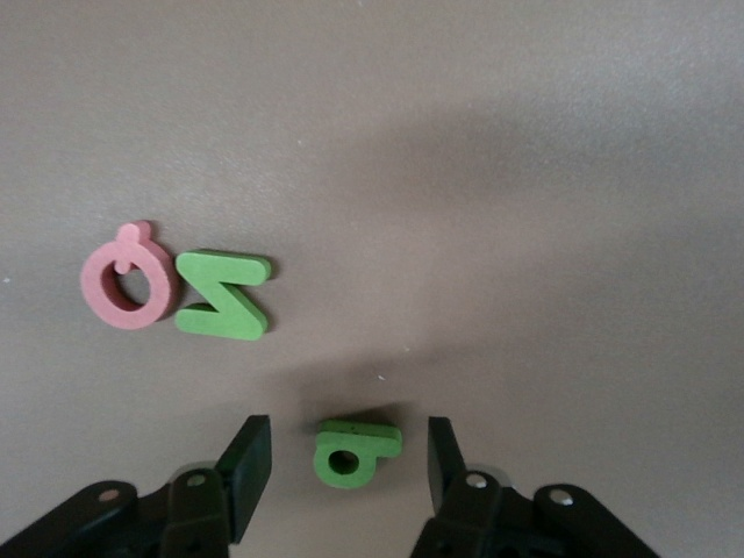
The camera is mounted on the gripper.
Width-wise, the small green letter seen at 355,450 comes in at 2.9 centimetres.
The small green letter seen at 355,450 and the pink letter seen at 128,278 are 10.6 centimetres apart.
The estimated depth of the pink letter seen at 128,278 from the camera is 16.7 centimetres.
